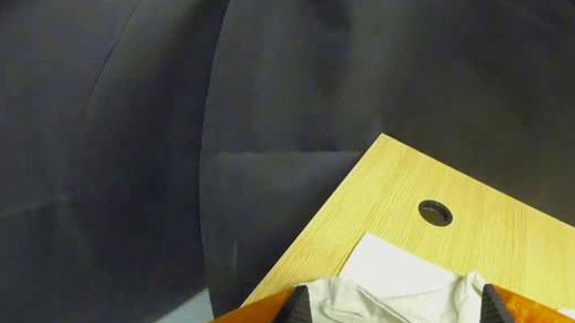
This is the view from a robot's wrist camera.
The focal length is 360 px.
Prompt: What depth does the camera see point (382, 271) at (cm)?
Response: 39.4 centimetres

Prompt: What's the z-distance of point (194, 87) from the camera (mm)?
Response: 510 millimetres

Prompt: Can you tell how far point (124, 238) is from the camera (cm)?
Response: 59.7 centimetres

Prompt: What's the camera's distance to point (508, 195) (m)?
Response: 0.570 metres

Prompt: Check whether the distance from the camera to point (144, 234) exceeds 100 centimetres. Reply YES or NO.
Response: NO

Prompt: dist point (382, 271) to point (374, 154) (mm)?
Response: 270 millimetres

